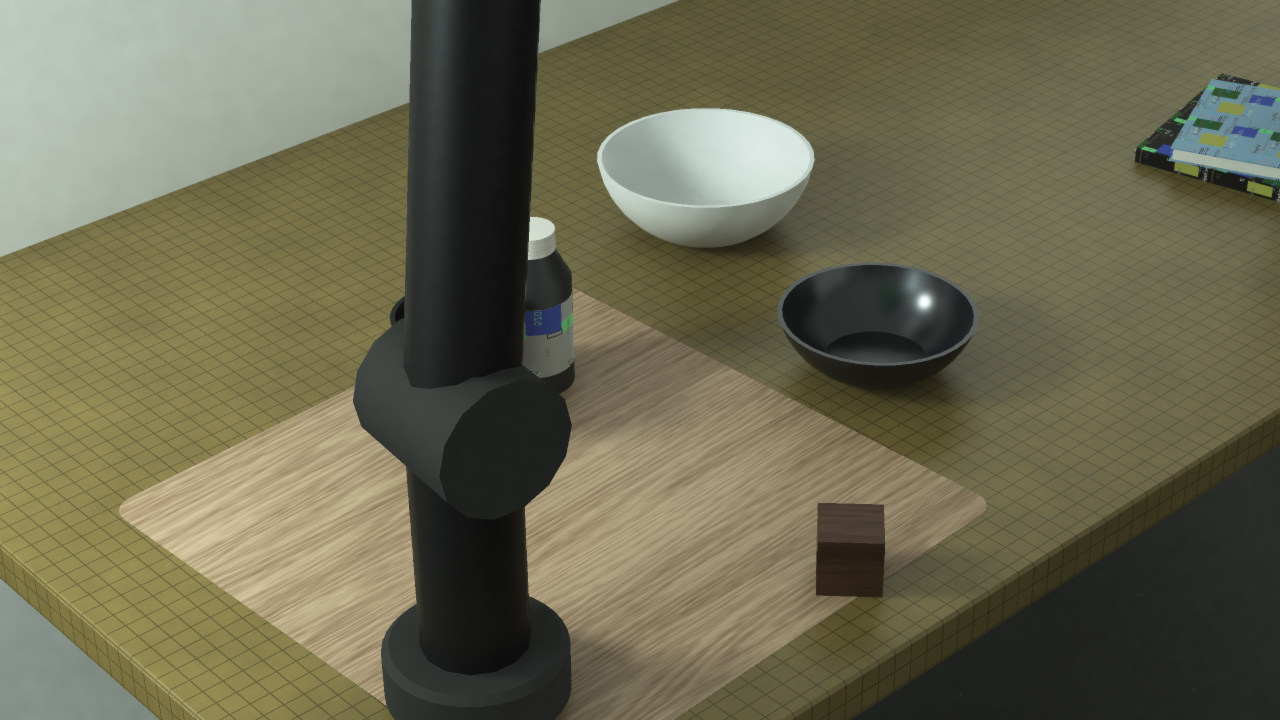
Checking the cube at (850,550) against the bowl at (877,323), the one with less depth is the cube.
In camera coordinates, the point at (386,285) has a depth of 1.61 meters.
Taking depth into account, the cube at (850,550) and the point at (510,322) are 0.28 meters apart.
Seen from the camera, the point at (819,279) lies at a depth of 1.54 meters.
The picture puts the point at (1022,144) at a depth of 1.78 meters.
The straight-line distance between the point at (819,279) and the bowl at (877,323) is 0.05 meters.
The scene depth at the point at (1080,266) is 1.62 meters.
